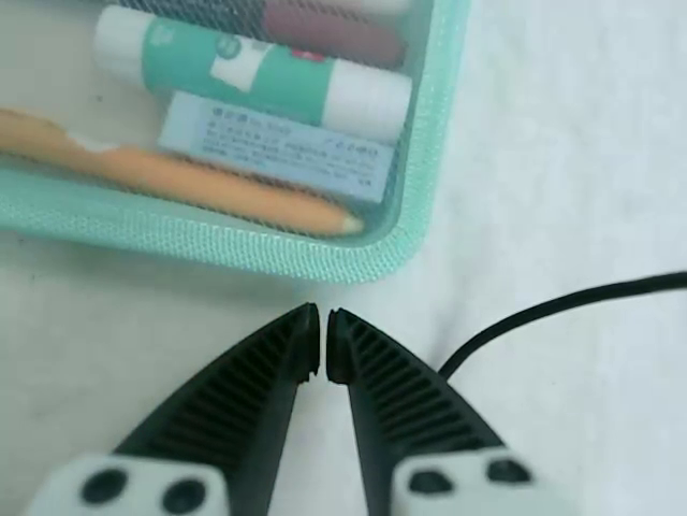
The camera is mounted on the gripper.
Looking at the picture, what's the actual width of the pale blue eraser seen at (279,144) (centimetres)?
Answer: 2.1 centimeters
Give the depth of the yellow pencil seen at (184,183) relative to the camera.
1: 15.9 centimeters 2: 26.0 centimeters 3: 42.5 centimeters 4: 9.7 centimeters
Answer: 1: 15.9 centimeters
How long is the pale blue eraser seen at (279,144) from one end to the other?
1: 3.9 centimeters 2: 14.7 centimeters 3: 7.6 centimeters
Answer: 3: 7.6 centimeters
